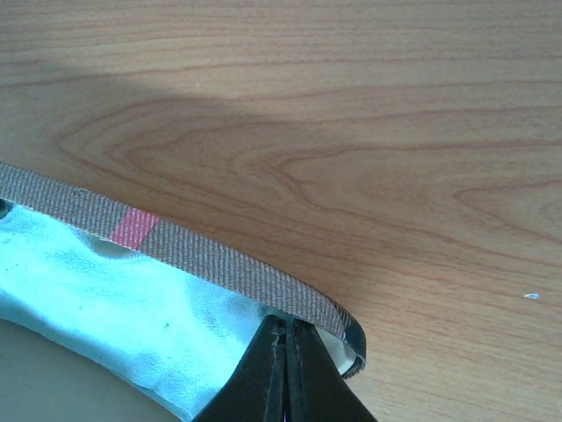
From the viewpoint of this photo, the spot at pixel 477,176 is 12.4 centimeters away.
From where the picture was taken, the spot at pixel 160,69 is about 14.3 centimeters away.
From the viewpoint of this photo, the spot at pixel 361,33 is 13.0 centimeters away.
The depth of the spot at pixel 341,289 is 13.3 centimeters.
Relative to the camera, the spot at pixel 452,145 sits at a depth of 12.5 centimeters.
